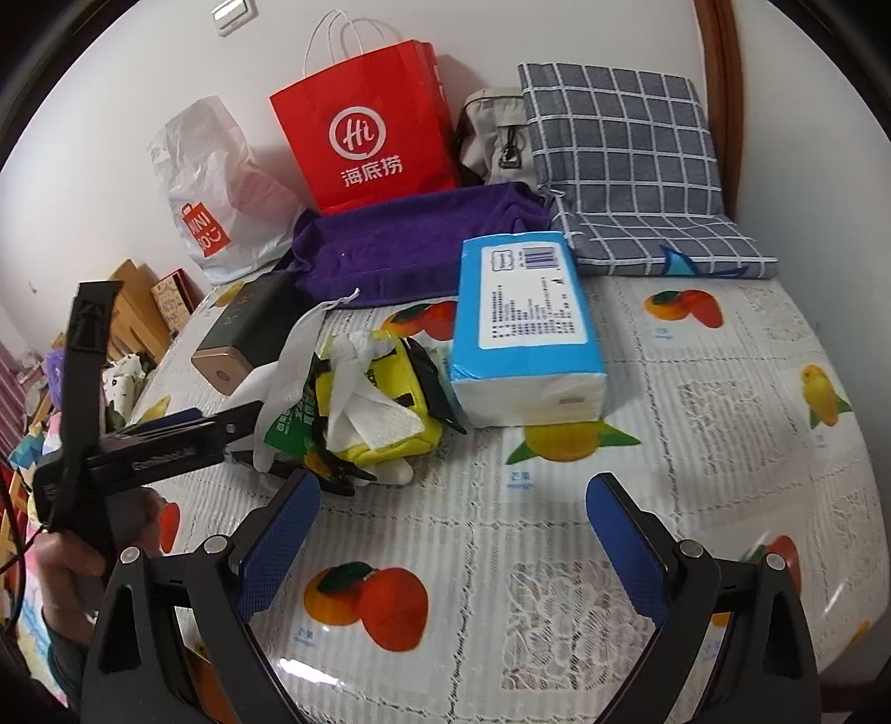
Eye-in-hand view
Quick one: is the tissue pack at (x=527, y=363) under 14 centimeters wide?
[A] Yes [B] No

A

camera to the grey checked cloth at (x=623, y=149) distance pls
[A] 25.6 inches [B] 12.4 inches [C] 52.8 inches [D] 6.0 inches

B

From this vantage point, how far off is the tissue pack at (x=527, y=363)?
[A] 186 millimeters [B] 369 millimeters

A

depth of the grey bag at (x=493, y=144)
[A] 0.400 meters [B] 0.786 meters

A

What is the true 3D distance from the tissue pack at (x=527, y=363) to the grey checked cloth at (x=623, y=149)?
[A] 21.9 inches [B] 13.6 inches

B

